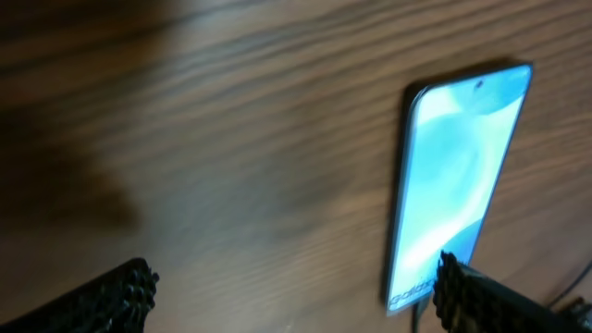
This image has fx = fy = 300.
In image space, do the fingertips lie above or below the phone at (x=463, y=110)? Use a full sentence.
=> The fingertips appear below the phone at (x=463, y=110) in the camera image.
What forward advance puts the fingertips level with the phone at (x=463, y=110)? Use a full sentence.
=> The fingertips would draw even with the phone at (x=463, y=110) after a forward move of 6.4 cm.
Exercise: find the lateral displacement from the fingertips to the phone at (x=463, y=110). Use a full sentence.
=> Lining my fingers up with the phone at (x=463, y=110) takes a sideways move of 7.8 cm to the right.
